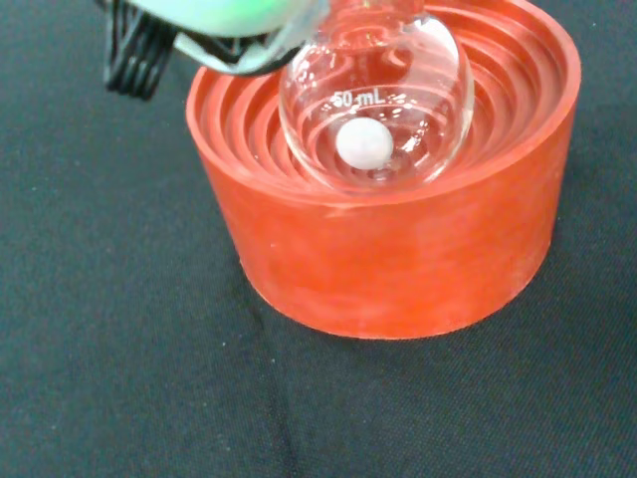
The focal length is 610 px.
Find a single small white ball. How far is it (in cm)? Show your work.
Position in the image: (365, 144)
Edges: (335, 143), (392, 143)
Apparent size = 392 - 335 = 57 px
Actual size ≈ 1.3 cm
Distance = focal length * actual size / apparent size = 610 * 1.3 / 57 = 13.9 cm
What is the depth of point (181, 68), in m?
0.265
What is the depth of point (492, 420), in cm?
13.7
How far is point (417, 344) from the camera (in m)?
0.153
